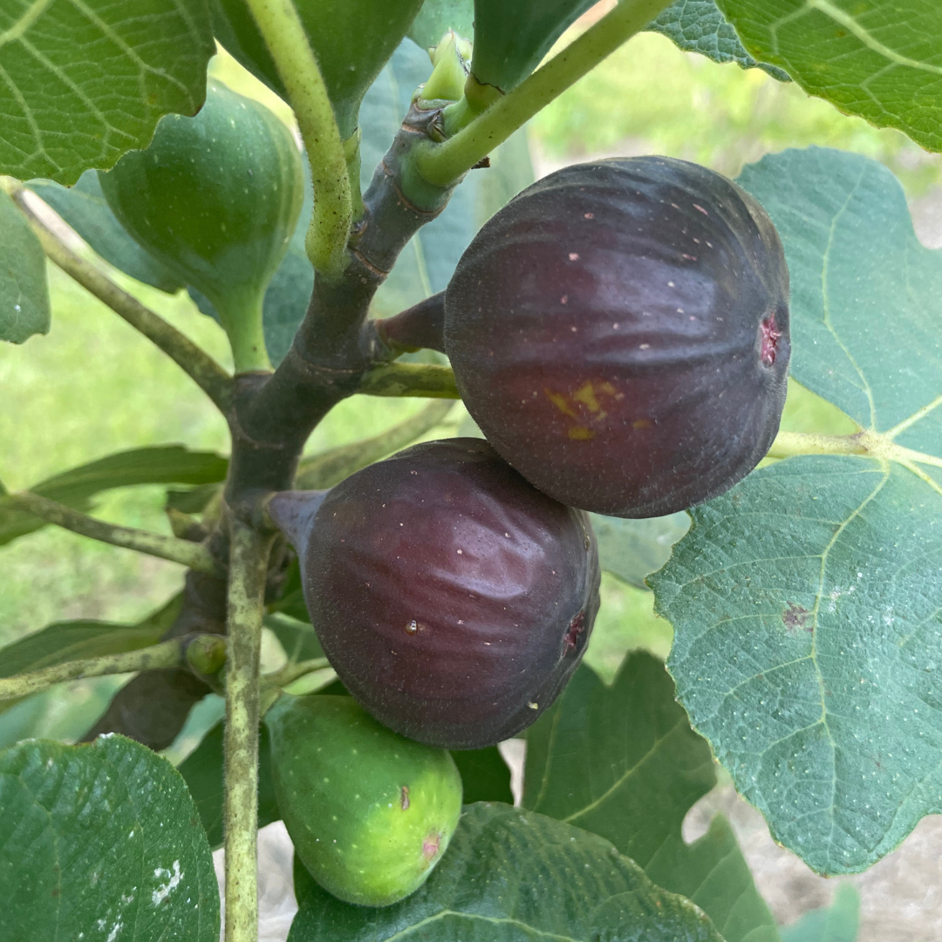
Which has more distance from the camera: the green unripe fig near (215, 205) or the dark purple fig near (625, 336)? green unripe fig
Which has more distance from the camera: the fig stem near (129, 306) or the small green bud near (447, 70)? fig stem
